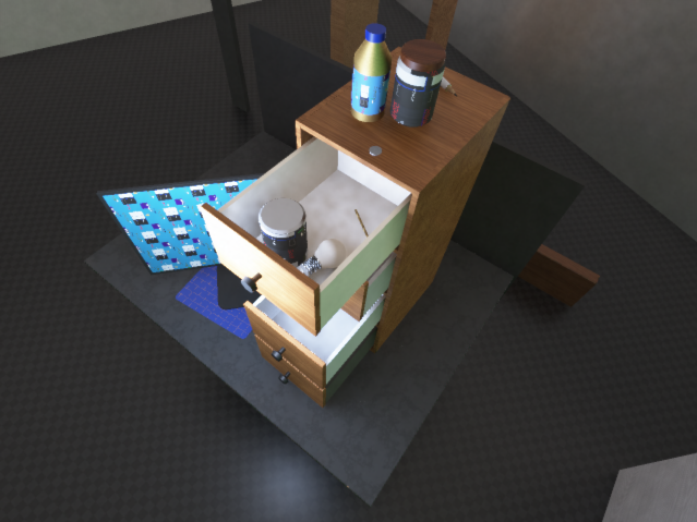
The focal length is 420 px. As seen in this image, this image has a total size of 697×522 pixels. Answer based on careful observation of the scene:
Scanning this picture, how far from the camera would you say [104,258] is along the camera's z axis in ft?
4.295

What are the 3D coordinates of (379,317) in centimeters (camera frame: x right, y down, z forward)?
(7.5, 13.9, 101.9)

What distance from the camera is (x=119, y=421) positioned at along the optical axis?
1.746m

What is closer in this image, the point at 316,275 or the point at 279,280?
the point at 279,280

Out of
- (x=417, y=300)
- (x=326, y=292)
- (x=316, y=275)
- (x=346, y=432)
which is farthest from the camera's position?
(x=417, y=300)

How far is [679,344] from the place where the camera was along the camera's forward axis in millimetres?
2063

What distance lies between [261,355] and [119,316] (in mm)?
1207

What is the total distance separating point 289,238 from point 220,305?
2.184 feet

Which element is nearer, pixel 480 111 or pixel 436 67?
pixel 436 67

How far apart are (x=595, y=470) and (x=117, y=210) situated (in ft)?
6.554

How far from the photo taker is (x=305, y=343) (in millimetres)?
998

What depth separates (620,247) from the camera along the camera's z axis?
7.822 feet

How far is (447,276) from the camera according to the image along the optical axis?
4.377 feet

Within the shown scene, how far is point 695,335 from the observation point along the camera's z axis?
209.8 cm

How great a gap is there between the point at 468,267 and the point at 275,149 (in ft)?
2.807

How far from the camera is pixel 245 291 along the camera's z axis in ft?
4.124

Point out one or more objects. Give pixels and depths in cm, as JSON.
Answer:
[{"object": "can", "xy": [285, 229], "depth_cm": 63.7}, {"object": "bottle", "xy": [371, 75], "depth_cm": 63.6}, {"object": "jar", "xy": [417, 82], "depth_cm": 63.1}, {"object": "bulb", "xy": [325, 256], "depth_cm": 69.5}]

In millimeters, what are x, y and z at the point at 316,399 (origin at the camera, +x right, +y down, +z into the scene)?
(-80, 351, 1051)
